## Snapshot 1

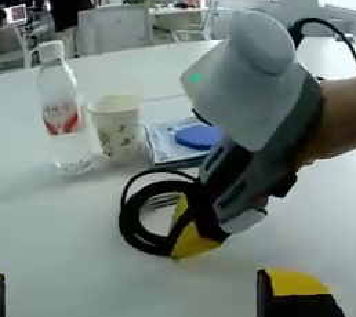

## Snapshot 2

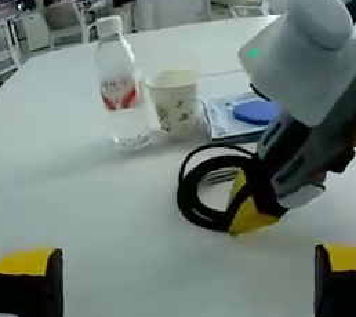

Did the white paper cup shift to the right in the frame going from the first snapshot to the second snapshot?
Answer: Yes.
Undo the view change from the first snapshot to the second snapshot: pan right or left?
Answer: Right.
